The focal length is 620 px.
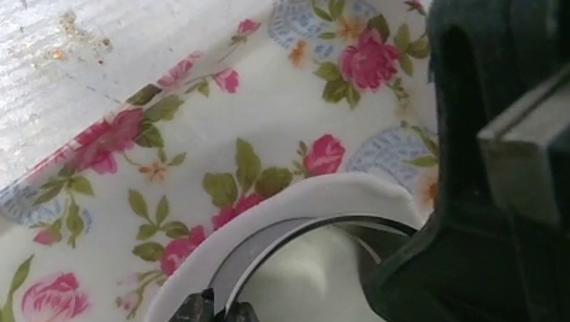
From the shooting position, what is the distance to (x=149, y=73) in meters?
0.17

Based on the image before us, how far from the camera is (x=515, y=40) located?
66mm

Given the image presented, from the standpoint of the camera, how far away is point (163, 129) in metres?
0.17

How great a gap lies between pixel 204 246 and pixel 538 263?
0.11m

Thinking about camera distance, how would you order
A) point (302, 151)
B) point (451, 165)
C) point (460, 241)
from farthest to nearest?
point (302, 151)
point (460, 241)
point (451, 165)

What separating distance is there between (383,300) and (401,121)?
6.2cm

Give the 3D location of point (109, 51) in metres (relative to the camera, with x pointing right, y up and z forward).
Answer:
(-0.049, 0.030, 0.171)

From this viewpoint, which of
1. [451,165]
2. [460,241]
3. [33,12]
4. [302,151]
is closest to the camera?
[451,165]

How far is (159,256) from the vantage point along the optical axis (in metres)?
0.18

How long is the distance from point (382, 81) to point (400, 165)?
1.05 inches

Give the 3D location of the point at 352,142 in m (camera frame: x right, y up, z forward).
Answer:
(0.020, 0.005, 0.192)

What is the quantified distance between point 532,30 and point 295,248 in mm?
120

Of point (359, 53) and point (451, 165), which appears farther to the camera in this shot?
point (359, 53)

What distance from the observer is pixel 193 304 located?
0.13 meters

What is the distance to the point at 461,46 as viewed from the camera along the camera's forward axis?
0.246 ft

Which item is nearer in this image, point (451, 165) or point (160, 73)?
point (451, 165)

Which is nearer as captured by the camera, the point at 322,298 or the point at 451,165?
the point at 451,165

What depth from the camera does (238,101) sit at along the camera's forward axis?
180 millimetres

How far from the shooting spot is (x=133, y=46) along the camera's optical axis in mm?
173

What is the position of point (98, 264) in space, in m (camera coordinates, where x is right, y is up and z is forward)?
(-0.055, -0.030, 0.174)

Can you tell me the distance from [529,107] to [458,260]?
68 millimetres

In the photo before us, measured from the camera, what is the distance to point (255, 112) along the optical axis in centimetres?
18.2
